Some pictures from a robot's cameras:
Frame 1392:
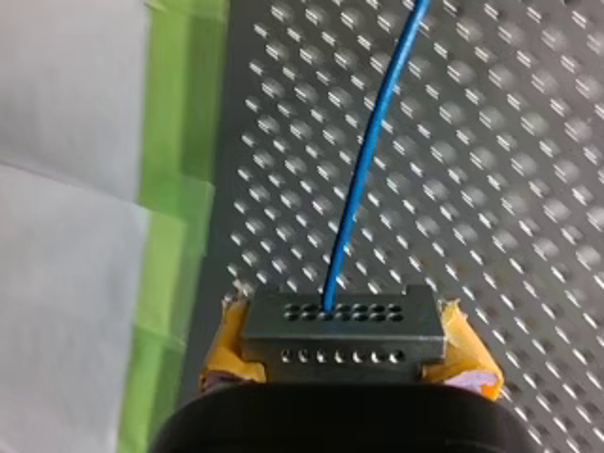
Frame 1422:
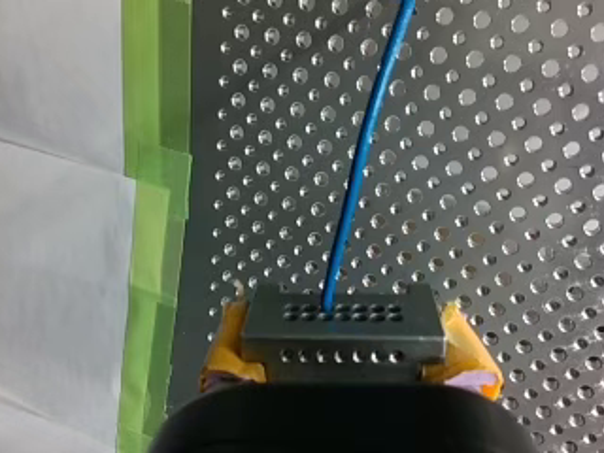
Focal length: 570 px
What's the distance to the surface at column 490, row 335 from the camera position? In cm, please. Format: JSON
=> {"value_cm": 35}
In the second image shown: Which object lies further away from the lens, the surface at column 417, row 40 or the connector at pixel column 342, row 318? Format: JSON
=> {"value": "surface at column 417, row 40"}
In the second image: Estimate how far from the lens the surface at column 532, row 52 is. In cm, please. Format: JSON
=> {"value_cm": 30}
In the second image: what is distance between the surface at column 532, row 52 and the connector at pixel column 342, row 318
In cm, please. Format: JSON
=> {"value_cm": 24}
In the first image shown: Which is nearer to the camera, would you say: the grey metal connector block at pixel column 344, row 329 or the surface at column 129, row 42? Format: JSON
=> {"value": "grey metal connector block at pixel column 344, row 329"}
